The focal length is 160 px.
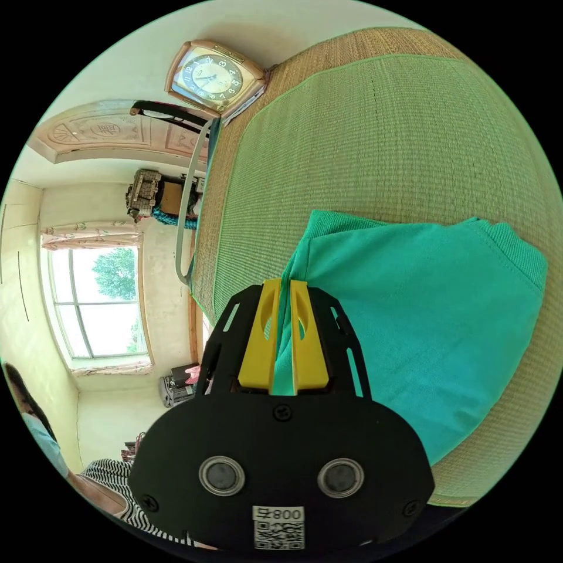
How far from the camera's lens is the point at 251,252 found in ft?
1.141

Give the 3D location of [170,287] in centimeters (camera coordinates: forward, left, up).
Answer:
(240.4, 192.0, -2.3)

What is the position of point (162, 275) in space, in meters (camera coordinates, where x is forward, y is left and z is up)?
(2.266, 1.979, 0.160)

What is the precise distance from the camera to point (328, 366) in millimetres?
65

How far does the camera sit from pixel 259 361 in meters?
0.067

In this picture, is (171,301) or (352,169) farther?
(171,301)

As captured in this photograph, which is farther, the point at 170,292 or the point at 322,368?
the point at 170,292

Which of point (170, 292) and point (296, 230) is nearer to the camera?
point (296, 230)

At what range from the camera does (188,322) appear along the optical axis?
278.6cm

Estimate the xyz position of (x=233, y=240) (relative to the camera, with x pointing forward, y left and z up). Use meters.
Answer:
(0.413, 0.132, 0.120)

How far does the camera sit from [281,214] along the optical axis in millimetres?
275

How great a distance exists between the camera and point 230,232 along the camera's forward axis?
0.426 metres

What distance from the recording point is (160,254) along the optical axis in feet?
7.052

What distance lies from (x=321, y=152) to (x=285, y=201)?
105 mm

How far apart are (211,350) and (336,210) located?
0.208m

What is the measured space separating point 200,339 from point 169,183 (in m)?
2.641

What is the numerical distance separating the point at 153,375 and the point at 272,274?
3801mm

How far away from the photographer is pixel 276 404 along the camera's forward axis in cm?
4.7

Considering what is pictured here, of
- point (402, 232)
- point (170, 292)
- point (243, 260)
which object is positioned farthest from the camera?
point (170, 292)

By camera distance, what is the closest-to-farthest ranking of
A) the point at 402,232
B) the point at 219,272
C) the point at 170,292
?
the point at 402,232
the point at 219,272
the point at 170,292

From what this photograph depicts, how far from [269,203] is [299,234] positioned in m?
0.112

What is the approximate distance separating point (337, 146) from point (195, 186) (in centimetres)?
198.0

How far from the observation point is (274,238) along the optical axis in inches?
11.45
